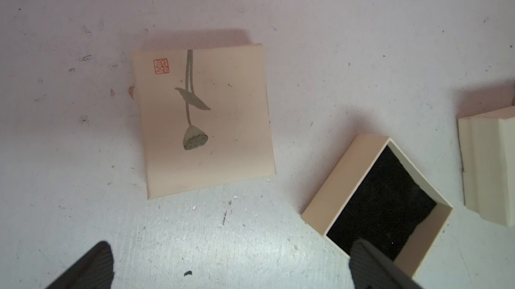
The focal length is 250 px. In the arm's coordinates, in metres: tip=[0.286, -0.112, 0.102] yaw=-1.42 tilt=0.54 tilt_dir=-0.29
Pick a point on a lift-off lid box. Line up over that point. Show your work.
Lift-off lid box: at (377, 201)
Spot straight below the gripper: (200, 192)
Error right in the picture ≈ 0.131 m
Error up in the picture ≈ -0.008 m
Picture right, in the arm's axes = (cos(yaw), sin(yaw)) = (cos(-1.42), sin(-1.42)) = (0.150, -0.989)
Picture up, in the arm's axes = (-sin(yaw), cos(yaw)) = (0.989, 0.150)
Move = error right × picture right + error up × picture up = 0.131 × (0.150, -0.989) + (-0.008) × (0.989, 0.150) = (0.012, -0.131) m
Goal = tip + move = (0.286, -0.112) + (0.012, -0.131) = (0.298, -0.243) m
Length of the move = √(0.012² + (-0.131)²) = 0.132 m
Lined up to begin with (within 0.02 m)? 0.132 ≥ 0.02, so no
